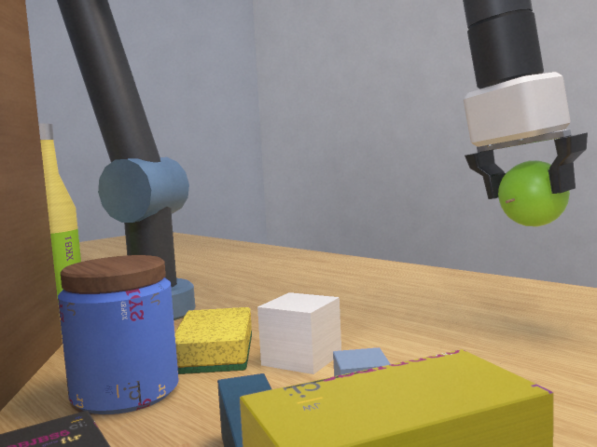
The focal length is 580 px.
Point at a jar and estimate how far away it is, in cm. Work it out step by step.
Position in the image: (118, 333)
Endpoints: (110, 257), (127, 412)
Apparent size = √((127 − 110)² + (412 − 257)²) = 156 px
Actual size ≈ 12.2 cm
Distance from the camera = focal length × actual size ÷ apparent size = 580 × 12.2 ÷ 156 = 45.4 cm
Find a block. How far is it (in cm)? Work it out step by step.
Position in the image: (299, 331)
Endpoints: (259, 335), (340, 331)
Apparent size = √((340 − 259)² + (335 − 331)²) = 81 px
Actual size ≈ 7.3 cm
Distance from the camera = focal length × actual size ÷ apparent size = 580 × 7.3 ÷ 81 = 52.3 cm
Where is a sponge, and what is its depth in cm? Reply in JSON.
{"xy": [214, 341], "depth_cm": 49.8}
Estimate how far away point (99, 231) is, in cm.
336.8
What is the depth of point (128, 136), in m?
0.654
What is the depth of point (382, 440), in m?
0.227
